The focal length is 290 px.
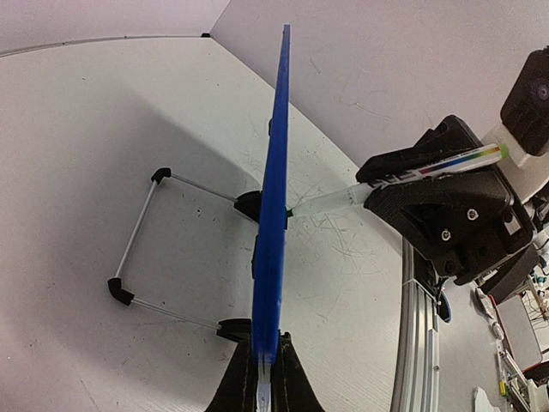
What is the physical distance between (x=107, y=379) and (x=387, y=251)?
0.52 metres

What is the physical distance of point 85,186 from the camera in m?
0.25

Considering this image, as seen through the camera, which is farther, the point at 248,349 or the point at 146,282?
the point at 146,282

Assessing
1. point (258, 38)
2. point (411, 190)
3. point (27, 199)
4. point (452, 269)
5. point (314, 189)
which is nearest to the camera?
point (411, 190)

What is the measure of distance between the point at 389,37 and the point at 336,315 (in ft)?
2.05

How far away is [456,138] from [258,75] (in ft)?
2.24

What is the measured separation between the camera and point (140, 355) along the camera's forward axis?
19.2cm

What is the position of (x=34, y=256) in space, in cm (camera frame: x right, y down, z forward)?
(-18.8, 4.5, 18.1)

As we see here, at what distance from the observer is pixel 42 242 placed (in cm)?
19.2

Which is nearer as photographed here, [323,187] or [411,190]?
[411,190]

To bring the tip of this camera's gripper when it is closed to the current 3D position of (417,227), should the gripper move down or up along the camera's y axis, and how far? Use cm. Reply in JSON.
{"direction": "up", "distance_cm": 3.7}

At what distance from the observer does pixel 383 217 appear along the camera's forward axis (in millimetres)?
137

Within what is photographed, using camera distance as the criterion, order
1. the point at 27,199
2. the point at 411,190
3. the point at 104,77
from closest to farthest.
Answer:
the point at 411,190, the point at 27,199, the point at 104,77

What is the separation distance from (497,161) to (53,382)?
1.039 feet

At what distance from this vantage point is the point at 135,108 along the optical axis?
364 millimetres

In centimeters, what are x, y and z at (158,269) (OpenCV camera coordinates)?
(-10.0, 6.3, 25.0)

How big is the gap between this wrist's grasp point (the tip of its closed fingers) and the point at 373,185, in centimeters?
8.6

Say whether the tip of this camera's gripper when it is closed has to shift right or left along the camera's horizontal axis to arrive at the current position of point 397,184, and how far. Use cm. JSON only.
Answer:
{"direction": "right", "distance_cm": 6.0}

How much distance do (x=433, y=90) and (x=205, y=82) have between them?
0.53 m

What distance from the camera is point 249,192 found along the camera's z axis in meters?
0.38

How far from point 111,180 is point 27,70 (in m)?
0.22

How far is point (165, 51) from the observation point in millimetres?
520

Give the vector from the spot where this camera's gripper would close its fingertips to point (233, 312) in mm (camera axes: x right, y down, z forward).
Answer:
(-33, 57, 176)

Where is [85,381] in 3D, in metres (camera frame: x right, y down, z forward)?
(-0.130, 0.129, 0.153)

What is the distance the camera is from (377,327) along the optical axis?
38.3 cm

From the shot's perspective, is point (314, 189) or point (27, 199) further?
point (314, 189)

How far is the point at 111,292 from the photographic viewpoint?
20.4cm
